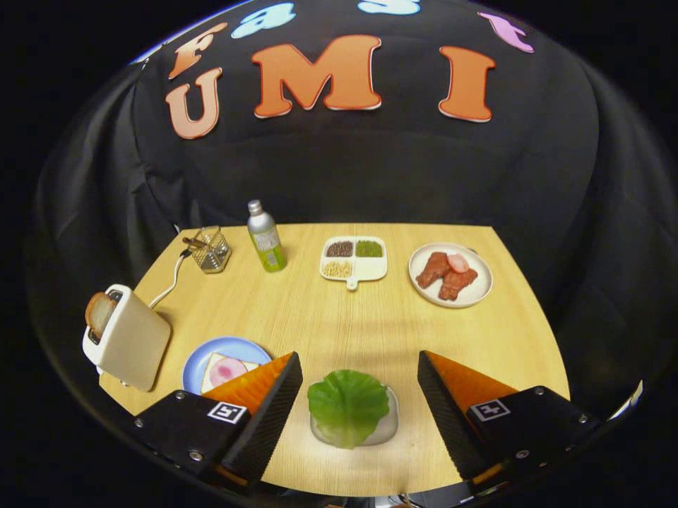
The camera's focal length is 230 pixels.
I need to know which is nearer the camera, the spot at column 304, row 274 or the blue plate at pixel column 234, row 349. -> The blue plate at pixel column 234, row 349
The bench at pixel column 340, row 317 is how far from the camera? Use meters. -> About 0.435 m
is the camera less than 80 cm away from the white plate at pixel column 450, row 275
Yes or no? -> Yes
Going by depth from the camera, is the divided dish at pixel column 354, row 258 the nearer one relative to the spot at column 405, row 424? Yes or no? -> No
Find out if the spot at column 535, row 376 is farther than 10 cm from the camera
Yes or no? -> Yes
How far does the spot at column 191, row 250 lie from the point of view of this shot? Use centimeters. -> About 52.4 cm
